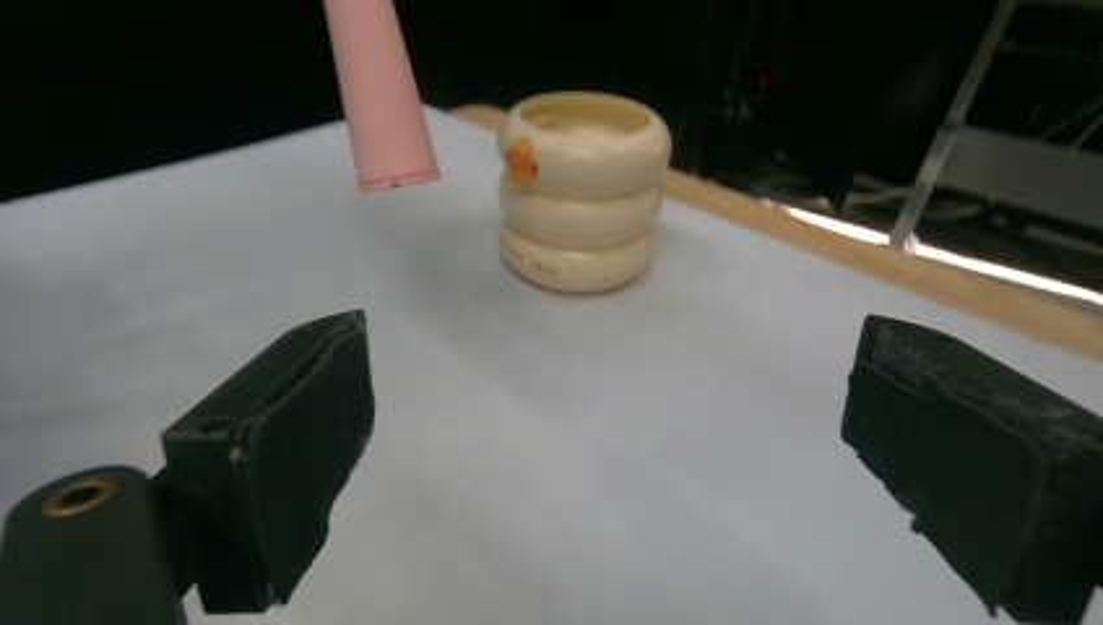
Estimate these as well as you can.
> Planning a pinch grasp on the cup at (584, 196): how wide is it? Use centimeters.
That'd be about 9.5 cm.
